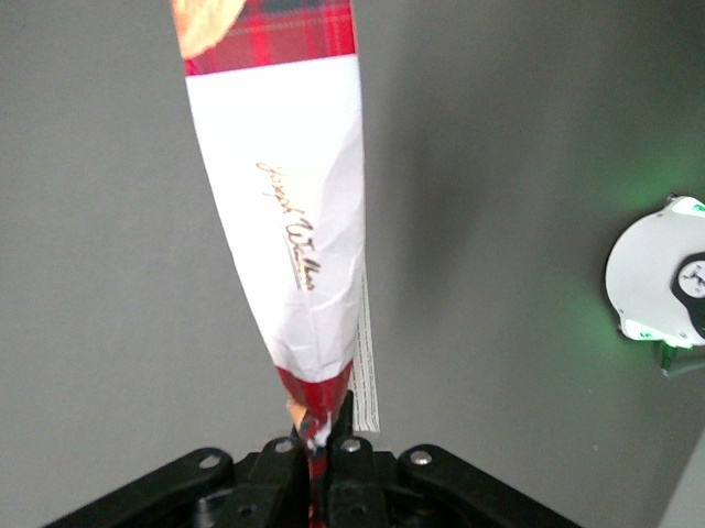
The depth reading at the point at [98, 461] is 505 millimetres.
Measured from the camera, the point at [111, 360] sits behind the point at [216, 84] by 377 millimetres.
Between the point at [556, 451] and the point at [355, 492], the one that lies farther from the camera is the point at [556, 451].
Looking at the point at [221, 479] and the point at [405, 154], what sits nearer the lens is the point at [221, 479].
